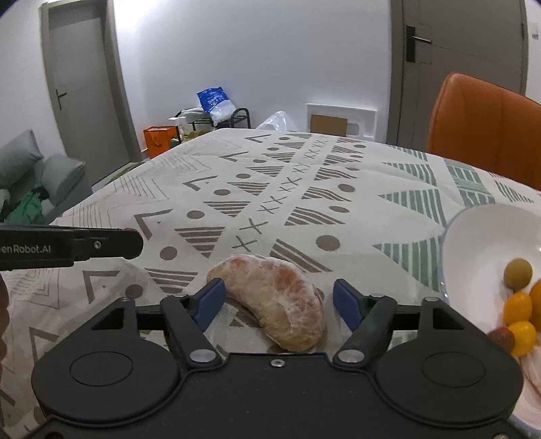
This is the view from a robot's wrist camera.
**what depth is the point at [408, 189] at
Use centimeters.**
25.5 centimeters or so.

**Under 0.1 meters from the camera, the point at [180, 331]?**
yes

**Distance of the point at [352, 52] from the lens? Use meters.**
Roughly 1.210 meters from the viewpoint.

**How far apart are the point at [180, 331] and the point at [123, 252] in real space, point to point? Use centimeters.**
Looks like 9.9 centimeters.

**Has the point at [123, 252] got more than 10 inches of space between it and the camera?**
no

